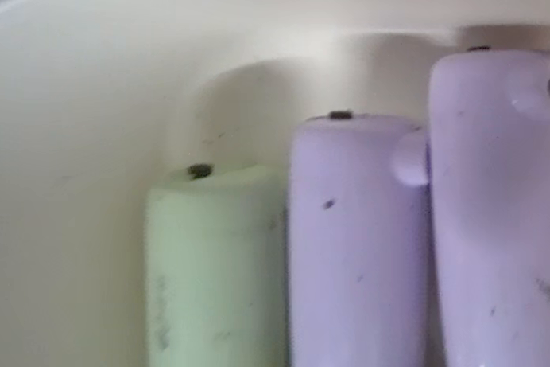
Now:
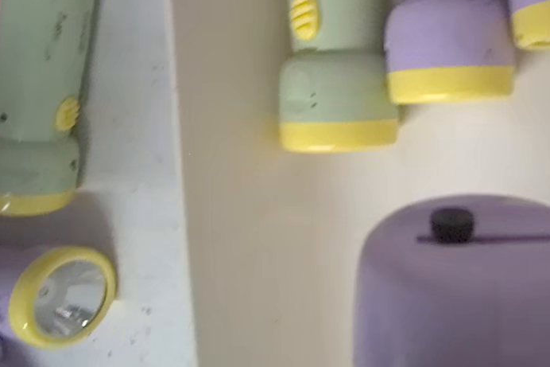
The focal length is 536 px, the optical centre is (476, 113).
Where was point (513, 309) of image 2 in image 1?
out of view
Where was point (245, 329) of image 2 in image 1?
out of view
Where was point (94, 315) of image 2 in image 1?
out of view
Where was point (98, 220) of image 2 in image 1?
out of view
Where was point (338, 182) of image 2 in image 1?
out of view
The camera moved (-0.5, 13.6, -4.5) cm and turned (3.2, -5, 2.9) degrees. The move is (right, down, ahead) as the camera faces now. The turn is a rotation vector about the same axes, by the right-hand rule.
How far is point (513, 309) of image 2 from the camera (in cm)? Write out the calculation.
Same point in image 1: out of view, so can't triangulate
Depth by eye ~ 6.3 cm
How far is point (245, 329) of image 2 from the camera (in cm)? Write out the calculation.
Same point in image 1: out of view, so can't triangulate
Depth by eye ~ 19.5 cm
